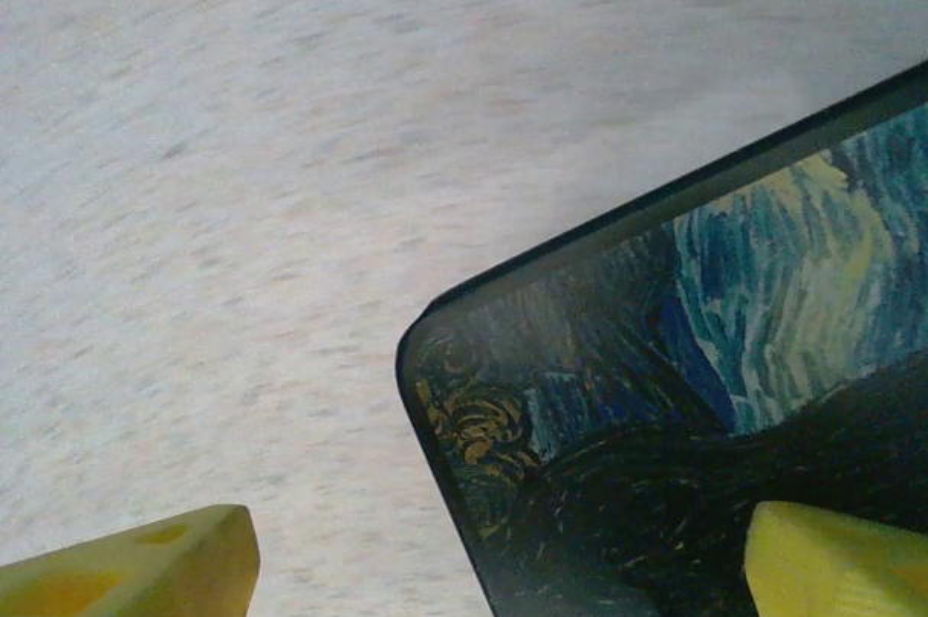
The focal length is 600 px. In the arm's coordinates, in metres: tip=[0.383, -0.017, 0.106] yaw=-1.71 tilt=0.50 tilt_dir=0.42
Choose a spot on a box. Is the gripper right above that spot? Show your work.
Box: pixel (719, 397)
Where the gripper would land: (520, 504)
Error right in the picture ≈ 0.032 m
Error up in the picture ≈ 0.021 m
Picture right, in the arm's axes = (cos(yaw), sin(yaw)) = (cos(-1.71), sin(-1.71)) = (-0.139, -0.990)
Picture up, in the arm's axes = (-sin(yaw), cos(yaw)) = (0.990, -0.139)
Move = error right × picture right + error up × picture up = 0.032 × (-0.139, -0.990) + 0.021 × (0.990, -0.139) = (0.016, -0.035) m
Target = tip + move = (0.383, -0.017) + (0.016, -0.035) = (0.399, -0.052) m
Length of the move = √(0.016² + (-0.035)²) = 0.038 m
Lined up (within 0.02 m)? 0.038 ≥ 0.02, so no
